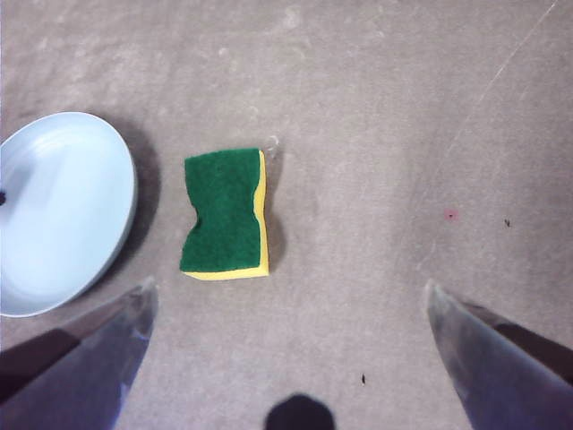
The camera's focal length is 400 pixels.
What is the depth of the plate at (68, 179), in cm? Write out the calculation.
Real span ≈ 18.4 cm
Opposite edges: (68, 112), (68, 299)
Apparent span = 299 - 112 = 187 px
Depth = focal length * real span / apparent span = 400 * 18.4 / 187 = 39.4 cm
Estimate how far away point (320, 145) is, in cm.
34.4
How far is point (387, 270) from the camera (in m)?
0.299
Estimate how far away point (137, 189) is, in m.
0.361
